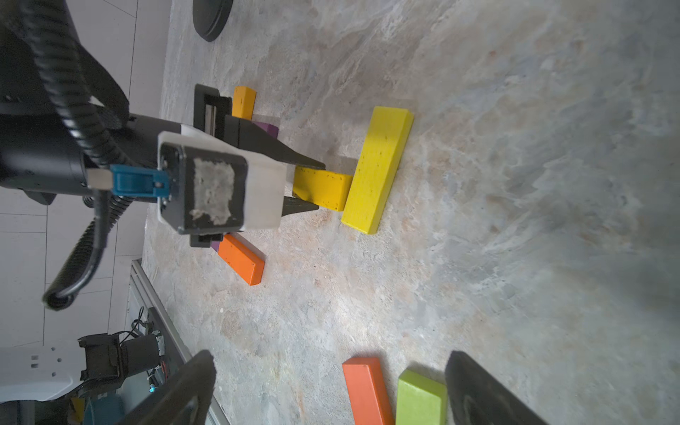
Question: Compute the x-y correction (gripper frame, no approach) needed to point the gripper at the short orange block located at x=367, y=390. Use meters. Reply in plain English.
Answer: Aligning the claw with the short orange block located at x=367, y=390 in the end effector's frame takes 0.029 m to the right and 0.106 m down.

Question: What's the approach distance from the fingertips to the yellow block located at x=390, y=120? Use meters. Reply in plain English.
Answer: Measured along the approach axis, the fingertips are short of the yellow block located at x=390, y=120 by 0.134 m.

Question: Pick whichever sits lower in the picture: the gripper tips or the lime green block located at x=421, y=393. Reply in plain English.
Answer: In the picture, the lime green block located at x=421, y=393 appears lower than the gripper tips.

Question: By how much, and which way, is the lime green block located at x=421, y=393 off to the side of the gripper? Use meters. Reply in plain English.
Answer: Laterally, the lime green block located at x=421, y=393 lies away from the gripper tips by 0.062 m to the right.

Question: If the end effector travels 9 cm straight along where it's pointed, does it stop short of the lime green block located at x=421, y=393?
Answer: no

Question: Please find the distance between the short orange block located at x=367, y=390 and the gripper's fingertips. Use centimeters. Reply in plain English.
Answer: The distance from the fingertips to the short orange block located at x=367, y=390 is 12.2 cm.

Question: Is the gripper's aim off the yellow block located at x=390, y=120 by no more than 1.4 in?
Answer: no

